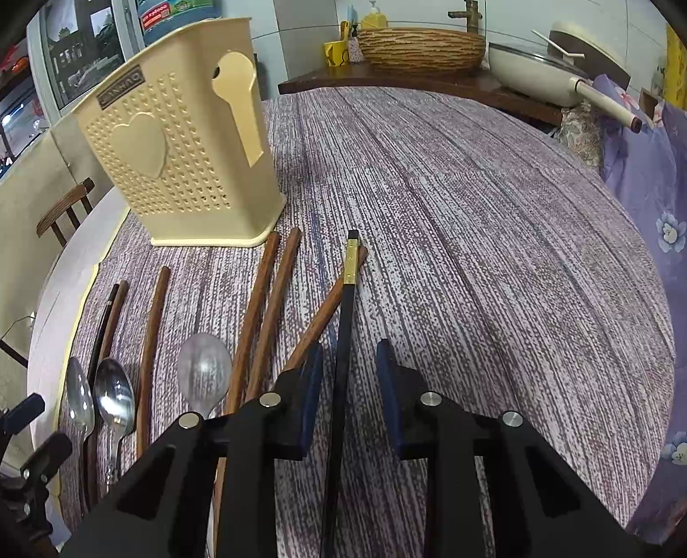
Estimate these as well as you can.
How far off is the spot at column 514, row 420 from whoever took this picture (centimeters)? About 6.1 cm.
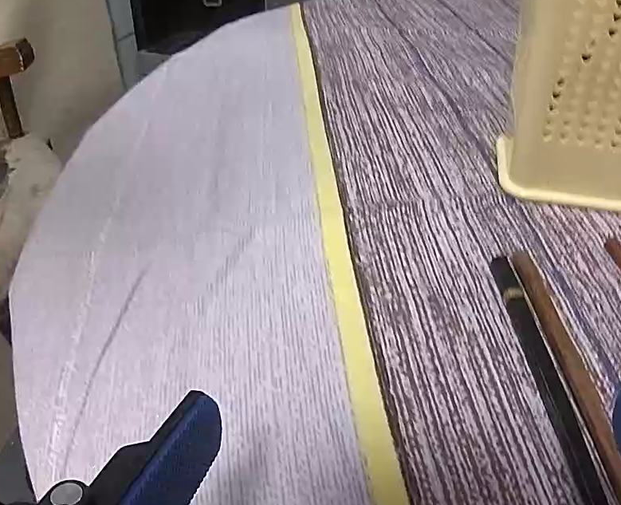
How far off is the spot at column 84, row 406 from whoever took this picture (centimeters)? About 16.4 cm.
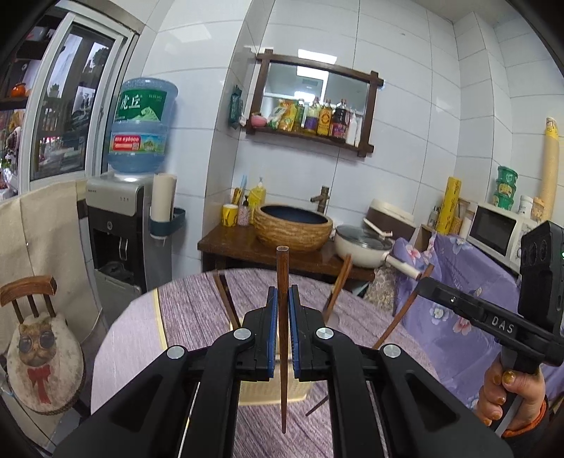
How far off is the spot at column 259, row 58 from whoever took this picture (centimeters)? About 95.1 cm.
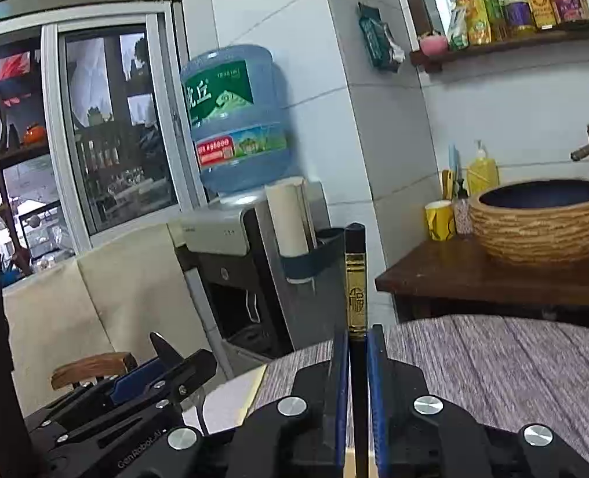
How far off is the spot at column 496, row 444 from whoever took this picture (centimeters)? About 5.8 cm.
